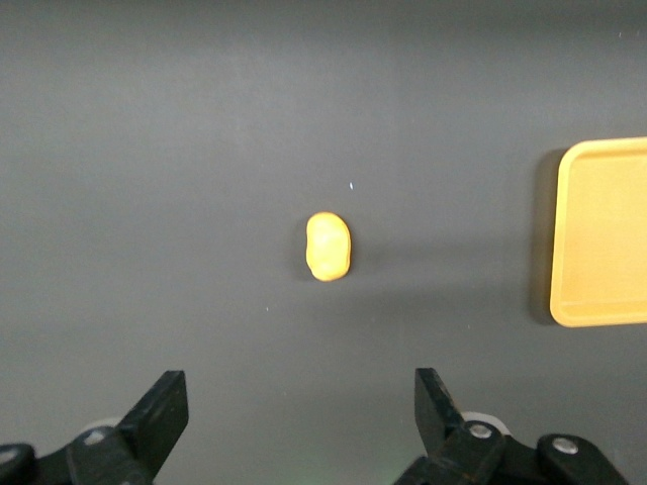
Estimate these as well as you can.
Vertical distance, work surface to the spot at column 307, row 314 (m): 0.000
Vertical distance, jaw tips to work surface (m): 0.392
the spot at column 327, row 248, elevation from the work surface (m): 0.044
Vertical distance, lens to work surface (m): 0.541
